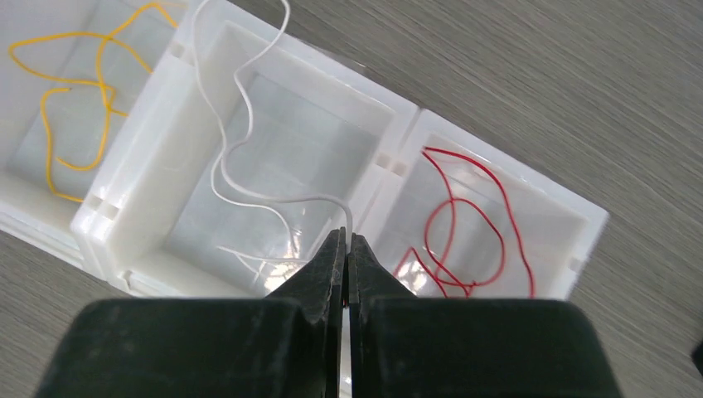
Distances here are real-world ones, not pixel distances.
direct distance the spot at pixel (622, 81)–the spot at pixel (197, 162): 326 millimeters
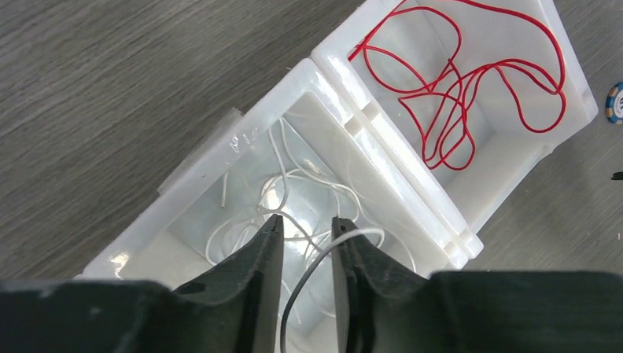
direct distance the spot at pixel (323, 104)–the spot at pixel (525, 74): 145 millimeters
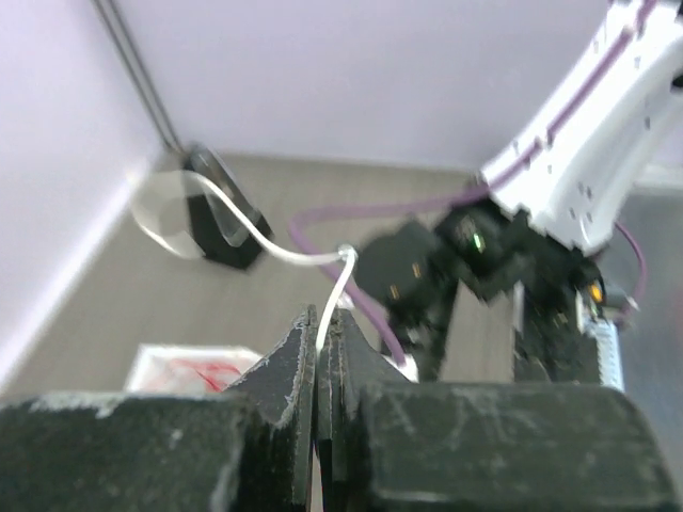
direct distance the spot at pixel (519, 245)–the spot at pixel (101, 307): 650 millimeters
